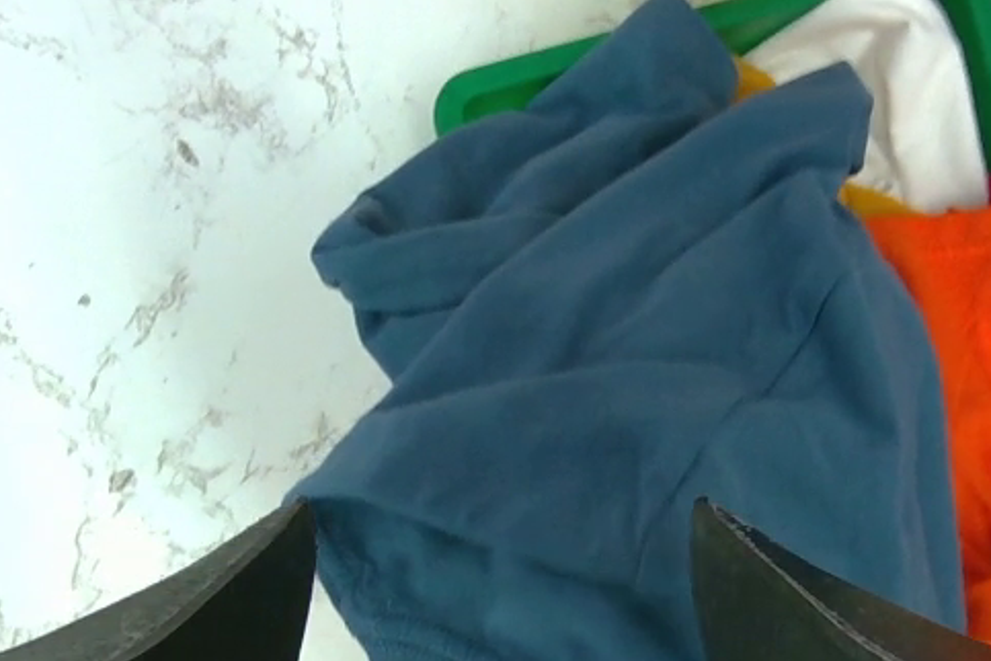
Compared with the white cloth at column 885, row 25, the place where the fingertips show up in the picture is lower.
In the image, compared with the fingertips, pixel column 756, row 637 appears lower.
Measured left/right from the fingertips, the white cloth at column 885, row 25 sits 16.0 centimetres right.
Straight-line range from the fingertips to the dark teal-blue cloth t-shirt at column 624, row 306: 11.3 centimetres.
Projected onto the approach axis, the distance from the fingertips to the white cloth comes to 25.5 centimetres.
